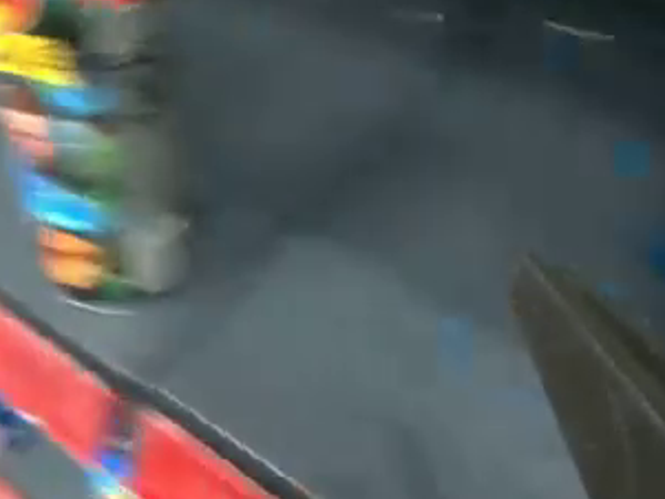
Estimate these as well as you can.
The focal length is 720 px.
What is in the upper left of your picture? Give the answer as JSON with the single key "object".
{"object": "blurry multicoloured cylinder-like item"}
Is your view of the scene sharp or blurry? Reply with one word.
Blurry
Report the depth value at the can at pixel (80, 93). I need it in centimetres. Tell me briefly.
About 24.0 cm.
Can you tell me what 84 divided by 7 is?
84 divided by 7 is 12.
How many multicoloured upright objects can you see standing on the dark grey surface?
There is one multicoloured upright object on the grey surface.
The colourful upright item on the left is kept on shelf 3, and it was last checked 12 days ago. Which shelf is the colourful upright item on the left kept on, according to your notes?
It is kept on shelf 3.
